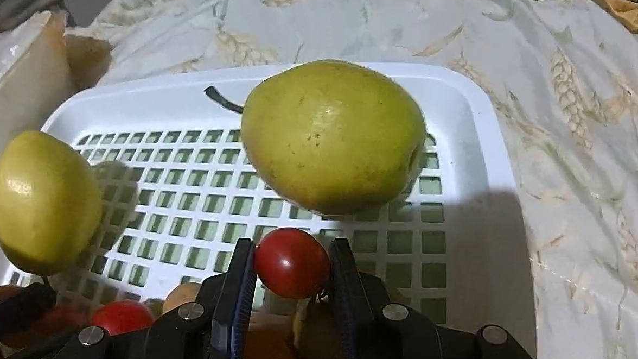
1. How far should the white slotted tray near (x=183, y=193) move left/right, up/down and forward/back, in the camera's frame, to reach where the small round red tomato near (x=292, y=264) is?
6.0 cm to the right, 1.6 cm down, 7.5 cm back
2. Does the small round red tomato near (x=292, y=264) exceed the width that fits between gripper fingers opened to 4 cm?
No
